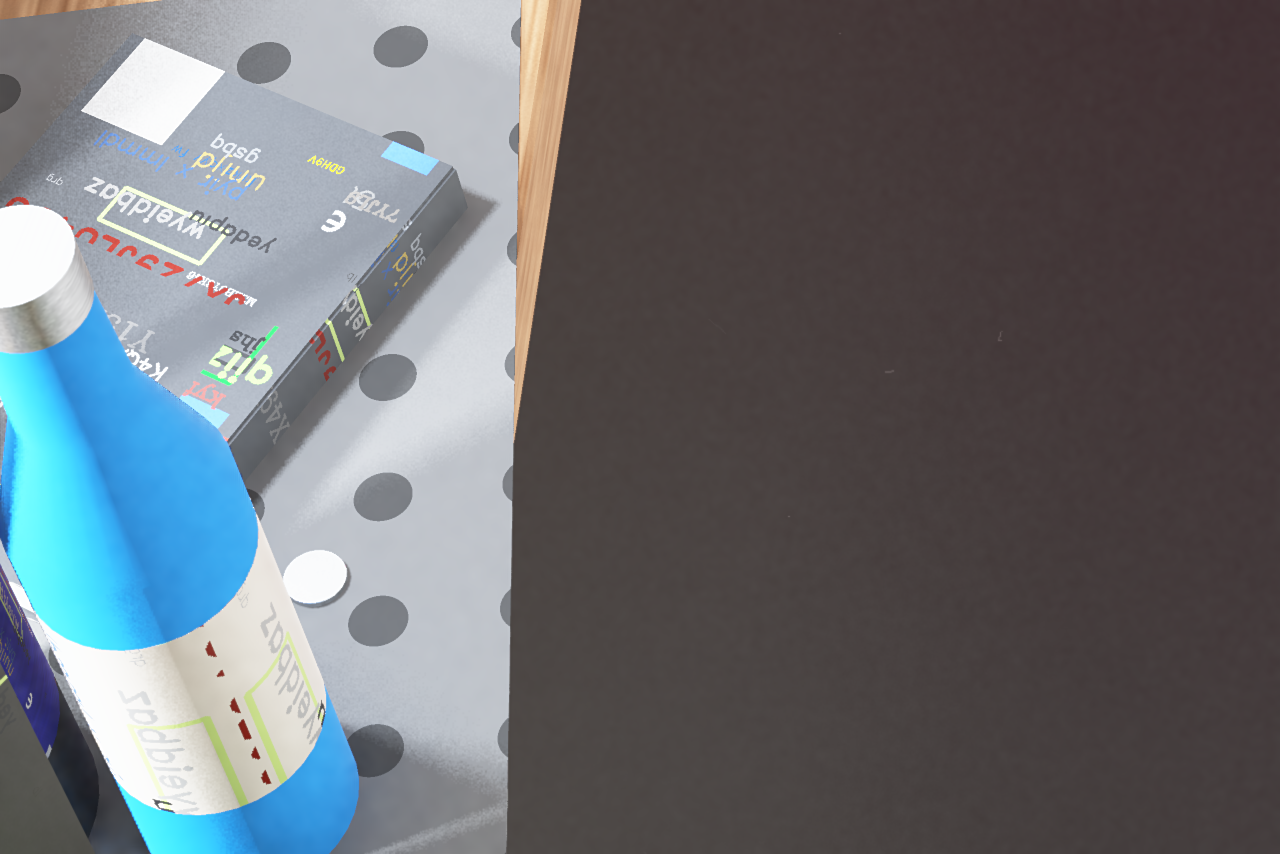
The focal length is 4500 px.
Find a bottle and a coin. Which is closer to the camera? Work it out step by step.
Bottle: pixel (155, 578), depth ≈ 107.9 cm
Coin: pixel (315, 578), depth ≈ 124.5 cm
Depths: 107.9 < 124.5
Closer to the camera: bottle
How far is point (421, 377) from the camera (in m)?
1.284
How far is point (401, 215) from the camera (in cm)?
129.8
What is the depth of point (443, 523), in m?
1.251
